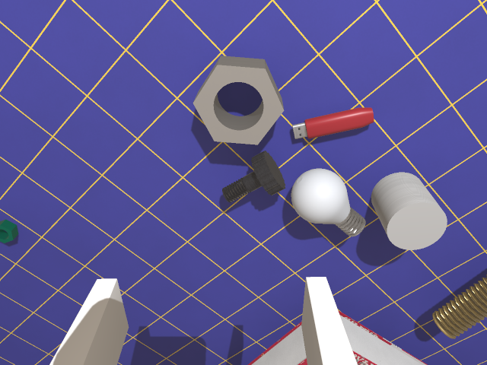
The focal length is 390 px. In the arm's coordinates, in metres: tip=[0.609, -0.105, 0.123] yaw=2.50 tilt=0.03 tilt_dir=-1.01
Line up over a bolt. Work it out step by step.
Bolt: pixel (257, 179)
Where the gripper would land: (234, 137)
Gap right in the picture ≈ 0.012 m
Gap up in the picture ≈ -0.018 m
Picture right, in the arm's axes = (cos(yaw), sin(yaw)) = (cos(2.50), sin(2.50)) = (-0.801, 0.598)
Picture up, in the arm's axes = (-sin(yaw), cos(yaw)) = (-0.598, -0.801)
Move = gap right × picture right + gap up × picture up = 0.012 × (-0.801, 0.598) + (-0.018) × (-0.598, -0.801) = (0.001, 0.022) m
New position = tip + move = (0.609, -0.105) + (0.001, 0.022) = (0.610, -0.083) m
Length of the move = √(0.001² + 0.022²) = 0.022 m
Lined up already (within 0.02 m)? 0.022 ≥ 0.02, so no
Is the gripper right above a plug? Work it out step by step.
Plug: pixel (334, 123)
Where the gripper would land: (234, 137)
Gap right in the picture ≈ 0.053 m
Gap up in the picture ≈ 0.011 m
Picture right, in the arm's axes = (cos(yaw), sin(yaw)) = (cos(2.50), sin(2.50)) = (-0.801, 0.598)
Picture up, in the arm's axes = (-sin(yaw), cos(yaw)) = (-0.598, -0.801)
Move = gap right × picture right + gap up × picture up = 0.053 × (-0.801, 0.598) + 0.011 × (-0.598, -0.801) = (-0.049, 0.023) m
New position = tip + move = (0.609, -0.105) + (-0.049, 0.023) = (0.560, -0.082) m
Length of the move = √((-0.049)² + 0.023²) = 0.054 m
Lined up (within 0.02 m)? 0.054 ≥ 0.02, so no
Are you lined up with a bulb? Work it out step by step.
Bulb: pixel (326, 201)
Where the gripper would land: (234, 137)
Gap right in the picture ≈ 0.049 m
Gap up in the picture ≈ -0.023 m
Picture right, in the arm's axes = (cos(yaw), sin(yaw)) = (cos(2.50), sin(2.50)) = (-0.801, 0.598)
Picture up, in the arm's axes = (-sin(yaw), cos(yaw)) = (-0.598, -0.801)
Move = gap right × picture right + gap up × picture up = 0.049 × (-0.801, 0.598) + (-0.023) × (-0.598, -0.801) = (-0.025, 0.048) m
New position = tip + move = (0.609, -0.105) + (-0.025, 0.048) = (0.584, -0.057) m
Length of the move = √((-0.025)² + 0.048²) = 0.054 m
Lined up (within 0.02 m)? 0.054 ≥ 0.02, so no
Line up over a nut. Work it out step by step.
Nut: pixel (227, 122)
Where the gripper would land: (234, 137)
Gap right in the picture ≈ -0.003 m
Gap up in the picture ≈ 0.014 m
Picture right, in the arm's axes = (cos(yaw), sin(yaw)) = (cos(2.50), sin(2.50)) = (-0.801, 0.598)
Picture up, in the arm's axes = (-sin(yaw), cos(yaw)) = (-0.598, -0.801)
Move = gap right × picture right + gap up × picture up = -0.003 × (-0.801, 0.598) + 0.014 × (-0.598, -0.801) = (-0.006, -0.013) m
New position = tip + move = (0.609, -0.105) + (-0.006, -0.013) = (0.603, -0.118) m
Length of the move = √((-0.006)² + (-0.013)²) = 0.014 m
Lined up already (within 0.02 m)? 0.014 < 0.02, so yes
